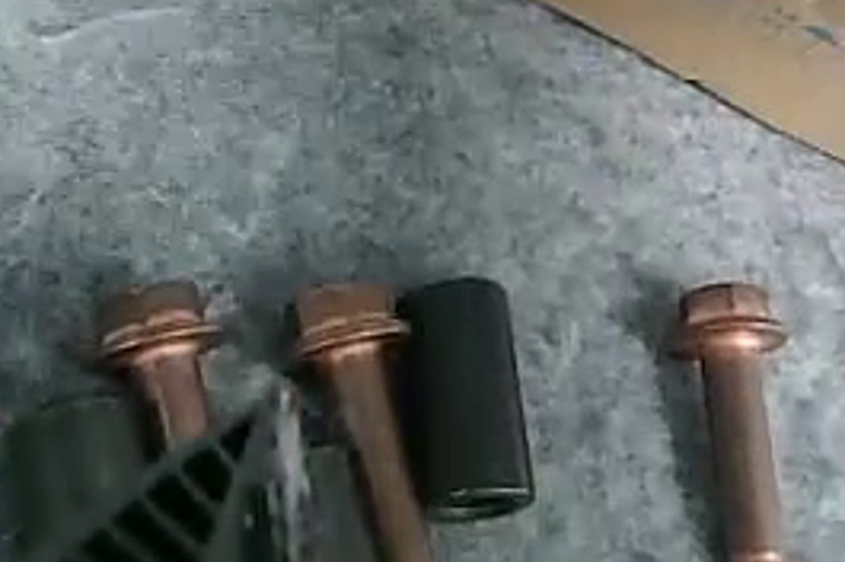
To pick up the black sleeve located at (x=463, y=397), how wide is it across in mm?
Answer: 18 mm
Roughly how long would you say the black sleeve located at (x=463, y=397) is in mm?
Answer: 36 mm
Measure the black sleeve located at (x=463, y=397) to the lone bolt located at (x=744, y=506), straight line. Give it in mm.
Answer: 53 mm
